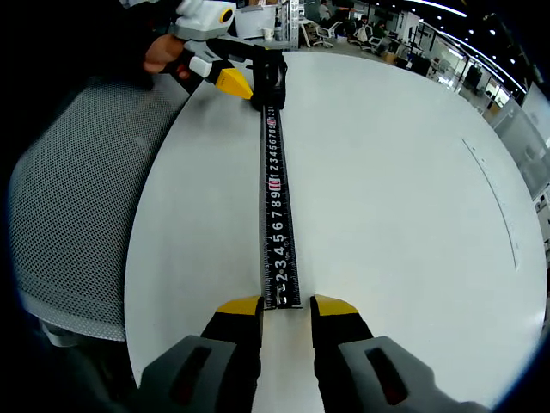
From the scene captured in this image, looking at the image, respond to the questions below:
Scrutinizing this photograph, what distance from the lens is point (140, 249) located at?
0.146 metres

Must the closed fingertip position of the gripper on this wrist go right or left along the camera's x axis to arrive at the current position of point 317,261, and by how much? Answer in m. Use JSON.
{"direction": "right", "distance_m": 0.024}

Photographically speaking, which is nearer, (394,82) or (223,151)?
(223,151)

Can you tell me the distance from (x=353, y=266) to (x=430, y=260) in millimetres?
89

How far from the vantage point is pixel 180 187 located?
178mm

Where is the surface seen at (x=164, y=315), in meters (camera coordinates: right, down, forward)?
(-0.104, 0.092, 0.117)

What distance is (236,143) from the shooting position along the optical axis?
20.4 centimetres

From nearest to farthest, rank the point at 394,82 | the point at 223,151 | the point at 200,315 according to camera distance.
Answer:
the point at 200,315
the point at 223,151
the point at 394,82

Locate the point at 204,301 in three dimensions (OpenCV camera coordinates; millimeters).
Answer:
(-63, 73, 125)

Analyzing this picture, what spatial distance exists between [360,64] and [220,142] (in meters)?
0.508

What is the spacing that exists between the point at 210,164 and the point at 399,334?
25.3cm

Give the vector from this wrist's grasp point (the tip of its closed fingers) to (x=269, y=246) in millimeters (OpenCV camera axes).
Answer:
(-13, -37, 0)

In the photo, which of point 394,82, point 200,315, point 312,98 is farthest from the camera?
point 394,82

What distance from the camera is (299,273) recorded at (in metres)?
0.135

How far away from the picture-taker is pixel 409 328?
10.4cm

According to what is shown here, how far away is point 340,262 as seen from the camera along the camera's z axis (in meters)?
0.137

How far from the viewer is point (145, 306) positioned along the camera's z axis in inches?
4.67

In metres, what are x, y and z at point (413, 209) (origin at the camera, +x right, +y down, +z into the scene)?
(0.139, -0.002, 0.156)

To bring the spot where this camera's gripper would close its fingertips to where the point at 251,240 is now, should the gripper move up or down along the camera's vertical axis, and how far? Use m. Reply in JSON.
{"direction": "up", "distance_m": 0.038}

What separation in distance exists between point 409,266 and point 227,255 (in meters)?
0.161

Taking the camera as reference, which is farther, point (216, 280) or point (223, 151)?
point (223, 151)

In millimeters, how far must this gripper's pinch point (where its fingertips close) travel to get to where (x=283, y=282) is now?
20

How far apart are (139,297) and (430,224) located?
0.308 meters

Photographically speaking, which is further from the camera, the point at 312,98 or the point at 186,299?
the point at 312,98

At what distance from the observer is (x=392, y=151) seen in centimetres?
19.5

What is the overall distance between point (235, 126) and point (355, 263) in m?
0.218

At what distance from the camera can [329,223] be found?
0.503ft
